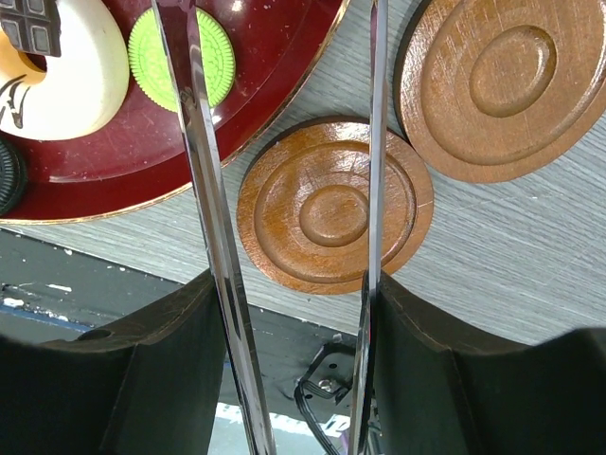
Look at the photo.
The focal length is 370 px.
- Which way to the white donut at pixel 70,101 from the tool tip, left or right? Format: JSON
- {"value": "left"}
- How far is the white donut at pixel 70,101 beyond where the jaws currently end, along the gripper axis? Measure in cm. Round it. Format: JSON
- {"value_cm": 4}
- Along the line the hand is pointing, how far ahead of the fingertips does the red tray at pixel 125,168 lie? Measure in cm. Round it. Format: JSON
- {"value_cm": 6}
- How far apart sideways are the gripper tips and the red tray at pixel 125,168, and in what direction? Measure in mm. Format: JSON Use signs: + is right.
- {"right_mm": -88}
